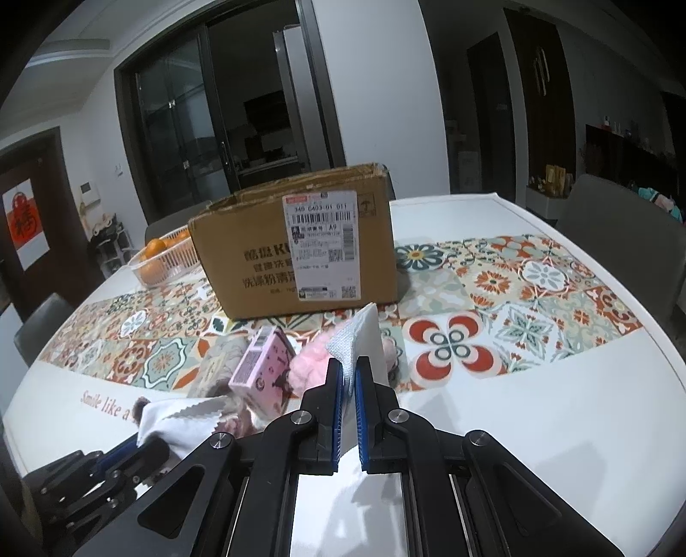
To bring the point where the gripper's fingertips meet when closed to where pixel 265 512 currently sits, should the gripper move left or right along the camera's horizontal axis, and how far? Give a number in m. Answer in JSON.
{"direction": "left", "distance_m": 0.019}

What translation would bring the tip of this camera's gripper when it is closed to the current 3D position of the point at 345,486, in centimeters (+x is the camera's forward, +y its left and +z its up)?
(2.3, 0.2, -9.9)

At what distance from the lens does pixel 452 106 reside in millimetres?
2573

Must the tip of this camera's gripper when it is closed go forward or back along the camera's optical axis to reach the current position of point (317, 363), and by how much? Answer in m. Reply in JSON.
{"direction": "forward", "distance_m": 0.067}

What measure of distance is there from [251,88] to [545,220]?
3765 millimetres

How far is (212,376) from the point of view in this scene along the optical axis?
0.232 m

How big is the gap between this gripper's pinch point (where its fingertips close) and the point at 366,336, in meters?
0.018

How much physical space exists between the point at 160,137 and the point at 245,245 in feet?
6.337

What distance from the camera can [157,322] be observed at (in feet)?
1.250

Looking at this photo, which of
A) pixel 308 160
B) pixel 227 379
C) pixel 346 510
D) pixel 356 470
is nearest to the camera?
pixel 346 510

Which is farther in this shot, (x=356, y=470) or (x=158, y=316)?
(x=158, y=316)

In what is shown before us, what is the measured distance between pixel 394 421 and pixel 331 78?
1.555m

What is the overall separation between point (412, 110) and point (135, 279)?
147.5 centimetres

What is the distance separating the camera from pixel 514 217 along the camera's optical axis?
481 millimetres

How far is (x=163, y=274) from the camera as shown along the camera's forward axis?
1.670 feet

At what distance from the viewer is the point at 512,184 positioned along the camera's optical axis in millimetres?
2241

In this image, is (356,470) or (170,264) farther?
(170,264)

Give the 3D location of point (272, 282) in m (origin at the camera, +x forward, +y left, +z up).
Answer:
(0.299, 0.086, 0.014)

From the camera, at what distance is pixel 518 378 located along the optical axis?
19.3 centimetres

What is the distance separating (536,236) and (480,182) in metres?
3.317

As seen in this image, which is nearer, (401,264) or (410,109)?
(401,264)

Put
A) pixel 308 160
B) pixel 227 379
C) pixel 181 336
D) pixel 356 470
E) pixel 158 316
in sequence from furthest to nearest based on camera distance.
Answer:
pixel 308 160
pixel 158 316
pixel 181 336
pixel 227 379
pixel 356 470

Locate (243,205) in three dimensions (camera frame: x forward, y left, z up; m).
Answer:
(0.246, 0.106, 0.093)

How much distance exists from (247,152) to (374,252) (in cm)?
388.0

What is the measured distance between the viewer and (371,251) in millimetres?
273

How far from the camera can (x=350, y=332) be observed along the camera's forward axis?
0.126 meters

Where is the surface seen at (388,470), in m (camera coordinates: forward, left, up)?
(0.065, -0.012, -0.052)
